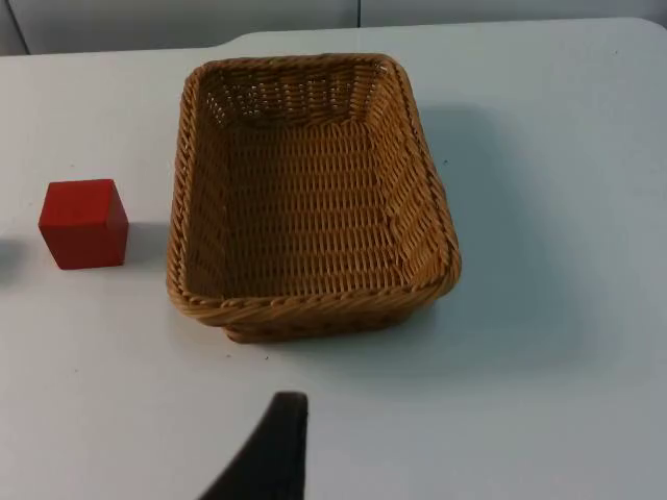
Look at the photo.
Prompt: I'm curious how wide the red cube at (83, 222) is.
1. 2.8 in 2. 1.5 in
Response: 1.

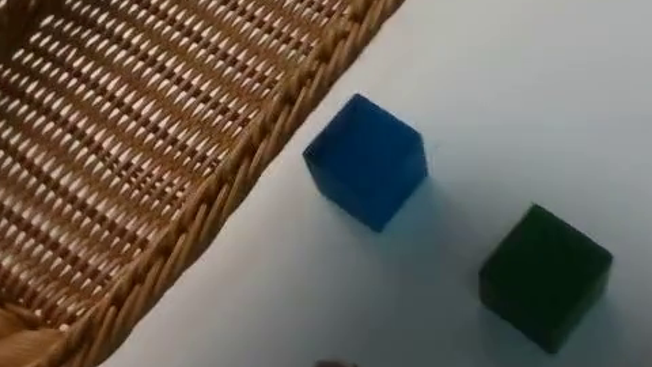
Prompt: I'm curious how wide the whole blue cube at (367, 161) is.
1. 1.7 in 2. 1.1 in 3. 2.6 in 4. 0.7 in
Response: 3.

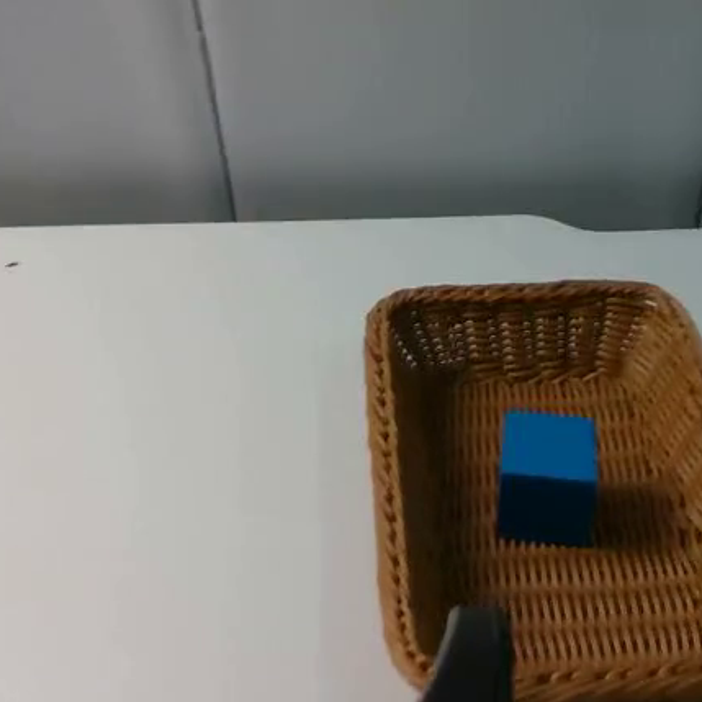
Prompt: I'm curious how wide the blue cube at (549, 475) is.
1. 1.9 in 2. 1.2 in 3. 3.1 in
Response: 1.

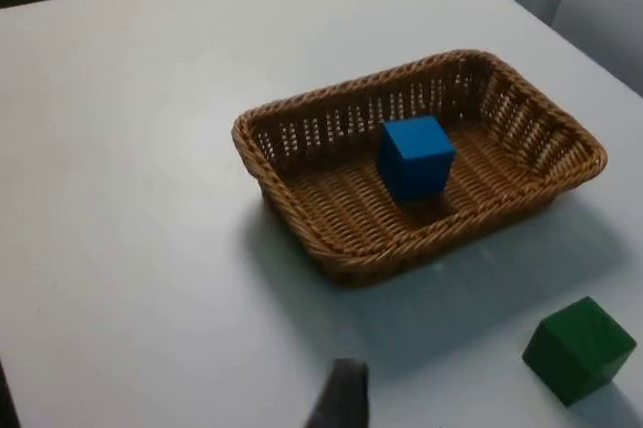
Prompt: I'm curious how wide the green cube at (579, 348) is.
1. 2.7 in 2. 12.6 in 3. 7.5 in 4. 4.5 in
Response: 1.

